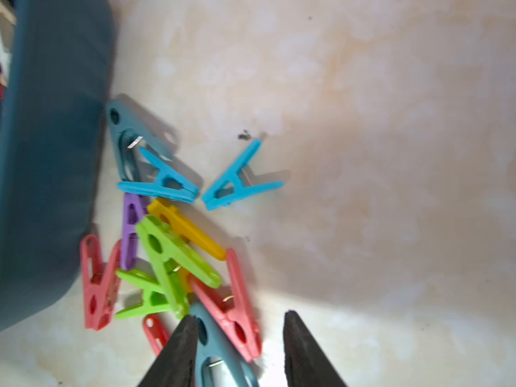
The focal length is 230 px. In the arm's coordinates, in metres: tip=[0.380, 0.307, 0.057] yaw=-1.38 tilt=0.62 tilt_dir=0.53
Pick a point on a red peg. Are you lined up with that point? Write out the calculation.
Red peg: pixel (238, 318)
Spot straight below the gripper: (260, 298)
Error right in the image ≈ -0.011 m
Error up in the image ≈ -0.007 m
Image right, in the arm's axes = (cos(yaw), sin(yaw)) = (cos(-1.38), sin(-1.38)) = (0.190, -0.982)
Image up, in the arm's axes = (-sin(yaw), cos(yaw)) = (0.982, 0.190)
Move = error right · image right + error up · image up = -0.011 · (0.190, -0.982) + (-0.007) · (0.982, 0.190) = (-0.009, 0.009) m
New position = tip + move = (0.380, 0.307) + (-0.009, 0.009) = (0.371, 0.316) m
Distance to move = √((-0.009)² + 0.009²) = 0.013 m
Lined up (within 0.02 m)? 0.013 < 0.02, so yes
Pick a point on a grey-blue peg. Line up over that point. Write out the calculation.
Grey-blue peg: pixel (221, 356)
Spot straight below the gripper: (260, 298)
Error right in the image ≈ -0.019 m
Error up in the image ≈ -0.027 m
Image right, in the arm's axes = (cos(yaw), sin(yaw)) = (cos(-1.38), sin(-1.38)) = (0.190, -0.982)
Image up, in the arm's axes = (-sin(yaw), cos(yaw)) = (0.982, 0.190)
Move = error right · image right + error up · image up = -0.019 · (0.190, -0.982) + (-0.027) · (0.982, 0.190) = (-0.030, 0.014) m
New position = tip + move = (0.380, 0.307) + (-0.030, 0.014) = (0.350, 0.321) m
Distance to move = √((-0.030)² + 0.014²) = 0.033 m
Lined up before the move (within 0.02 m)? 0.033 ≥ 0.02, so no
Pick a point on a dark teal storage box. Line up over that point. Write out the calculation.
Dark teal storage box: pixel (51, 169)
Spot straight below the gripper: (260, 298)
Error right in the image ≈ -0.103 m
Error up in the image ≈ 0.068 m
Image right, in the arm's axes = (cos(yaw), sin(yaw)) = (cos(-1.38), sin(-1.38)) = (0.190, -0.982)
Image up, in the arm's axes = (-sin(yaw), cos(yaw)) = (0.982, 0.190)
Move = error right · image right + error up · image up = -0.103 · (0.190, -0.982) + 0.068 · (0.982, 0.190) = (0.047, 0.114) m
New position = tip + move = (0.380, 0.307) + (0.047, 0.114) = (0.427, 0.421) m
Distance to move = √(0.047² + 0.114²) = 0.123 m
Lined up before the move (within 0.02 m)? 0.123 ≥ 0.02, so no
